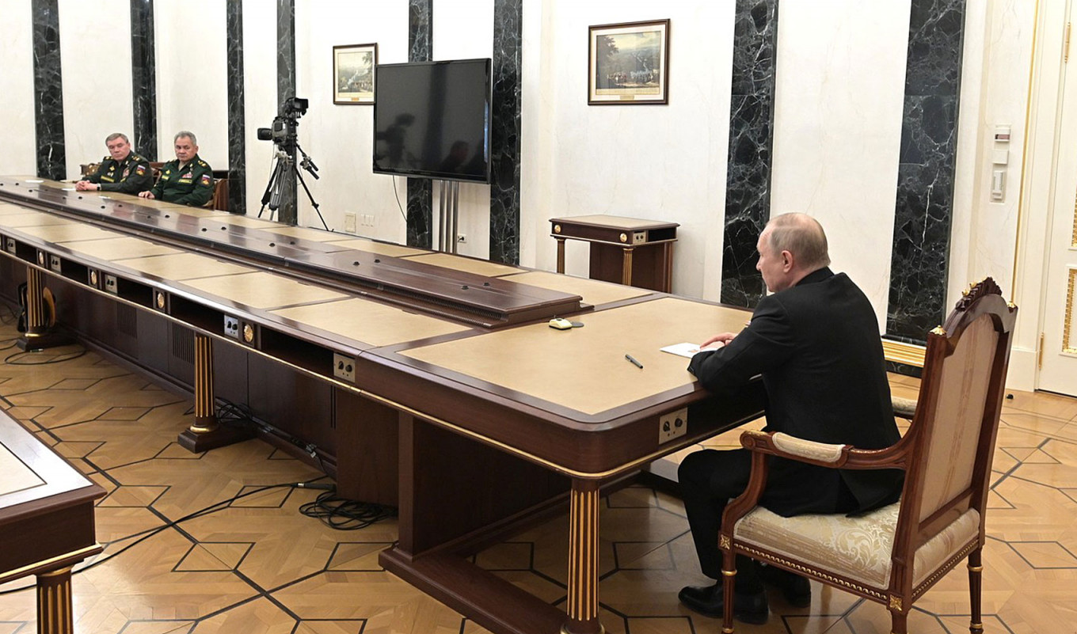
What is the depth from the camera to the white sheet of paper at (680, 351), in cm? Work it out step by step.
Edge pixels: (660, 347), (697, 353)
Actual span across the line of sight ≈ 10.2 cm
Span in pixels = √((697 - 660)² + (353 - 347)²) = 37 px
Focal length ≈ 960 px
Depth = focal length × actual span / span in pixels = 960 × 10.2 / 37 = 264.6 cm
